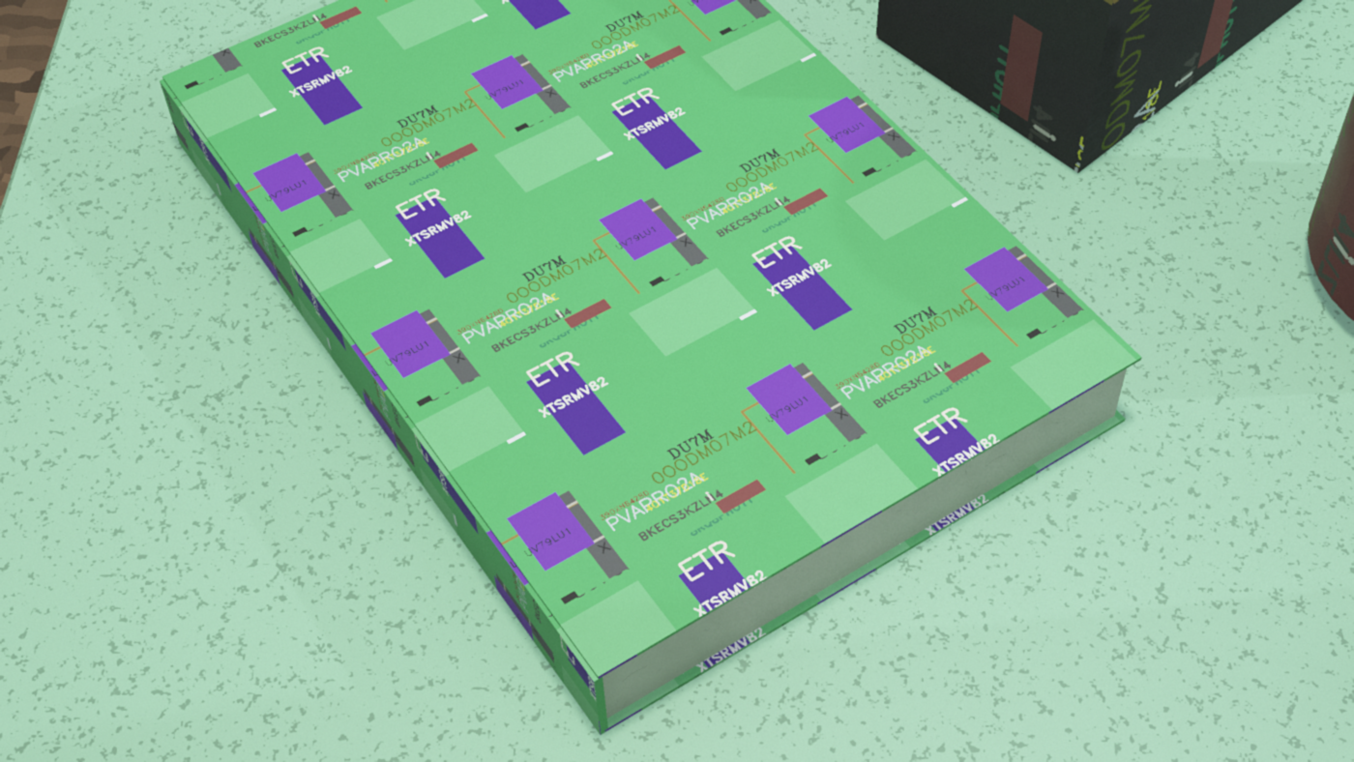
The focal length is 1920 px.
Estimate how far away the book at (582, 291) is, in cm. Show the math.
Actual size: about 14.6 cm
Endpoints: (385, 432), (862, 92)
Apparent size = sqrt((862 - 385)^2 + (432 - 92)^2) = 586 px
Depth = focal length * actual size / apparent size = 1920 * 14.6 / 586 = 47.8 cm
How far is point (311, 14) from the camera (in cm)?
50.1
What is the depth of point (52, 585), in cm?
42.3
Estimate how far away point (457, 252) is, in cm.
44.9
